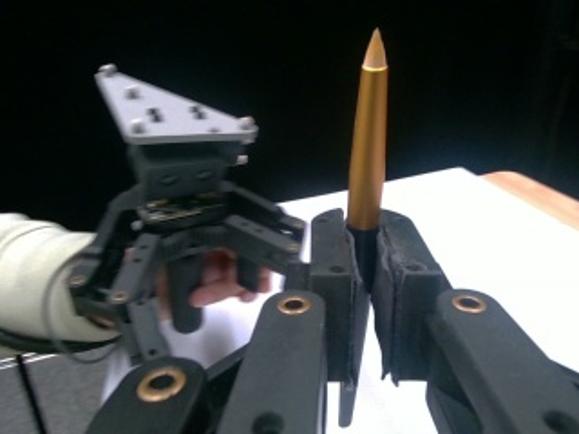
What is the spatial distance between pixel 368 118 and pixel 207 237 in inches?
6.58

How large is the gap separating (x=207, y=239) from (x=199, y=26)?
30.13 inches

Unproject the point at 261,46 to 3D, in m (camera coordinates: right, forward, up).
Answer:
(-0.062, 0.911, 0.393)

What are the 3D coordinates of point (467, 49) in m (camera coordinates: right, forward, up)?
(0.524, 1.108, 0.493)

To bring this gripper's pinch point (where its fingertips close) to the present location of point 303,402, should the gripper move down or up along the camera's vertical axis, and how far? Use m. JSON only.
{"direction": "down", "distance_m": 0.017}

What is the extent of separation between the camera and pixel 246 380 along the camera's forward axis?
2.09 inches

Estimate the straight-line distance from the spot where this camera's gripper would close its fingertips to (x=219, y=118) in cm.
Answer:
14.6

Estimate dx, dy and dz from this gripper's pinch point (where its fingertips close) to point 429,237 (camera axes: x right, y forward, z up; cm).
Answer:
(14.5, 33.5, -1.8)

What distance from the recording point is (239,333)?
1.138 feet

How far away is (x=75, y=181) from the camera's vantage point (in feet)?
3.096

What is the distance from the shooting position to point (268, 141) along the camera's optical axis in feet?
3.313

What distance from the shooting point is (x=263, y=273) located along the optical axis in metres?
0.246

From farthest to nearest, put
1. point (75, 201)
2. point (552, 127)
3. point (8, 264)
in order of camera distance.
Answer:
1. point (552, 127)
2. point (75, 201)
3. point (8, 264)

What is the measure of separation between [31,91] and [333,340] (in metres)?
0.977

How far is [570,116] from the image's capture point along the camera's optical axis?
1.251m

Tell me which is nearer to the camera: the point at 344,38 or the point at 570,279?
the point at 570,279

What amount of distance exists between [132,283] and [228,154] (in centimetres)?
9.3

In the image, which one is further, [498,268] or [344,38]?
[344,38]

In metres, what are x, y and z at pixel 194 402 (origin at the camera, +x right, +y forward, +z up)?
(-0.012, 0.052, -0.024)

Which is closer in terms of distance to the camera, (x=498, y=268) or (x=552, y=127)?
(x=498, y=268)

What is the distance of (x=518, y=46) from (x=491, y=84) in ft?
0.448

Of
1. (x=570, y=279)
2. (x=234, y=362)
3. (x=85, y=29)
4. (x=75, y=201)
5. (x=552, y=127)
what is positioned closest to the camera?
(x=234, y=362)

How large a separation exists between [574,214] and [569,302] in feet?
0.711

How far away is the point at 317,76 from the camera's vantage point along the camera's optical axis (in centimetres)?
98.2

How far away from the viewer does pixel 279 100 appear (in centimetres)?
97.5

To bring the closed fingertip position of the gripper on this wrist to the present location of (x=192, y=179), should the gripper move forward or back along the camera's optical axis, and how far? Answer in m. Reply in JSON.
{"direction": "forward", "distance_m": 0.125}

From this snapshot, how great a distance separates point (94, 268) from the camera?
0.633ft
